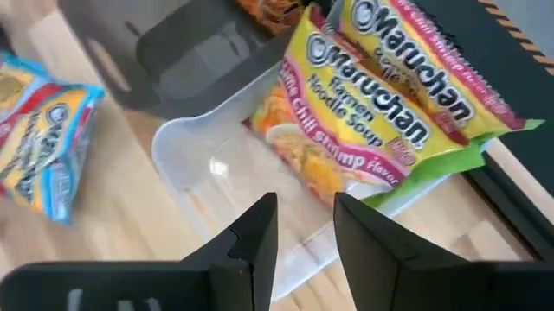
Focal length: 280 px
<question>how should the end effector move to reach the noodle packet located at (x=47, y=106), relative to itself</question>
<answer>In the tool frame, the noodle packet located at (x=47, y=106) is offset from the fingertips by 22.4 cm to the left, 1.1 cm up and 15.6 cm forward.</answer>
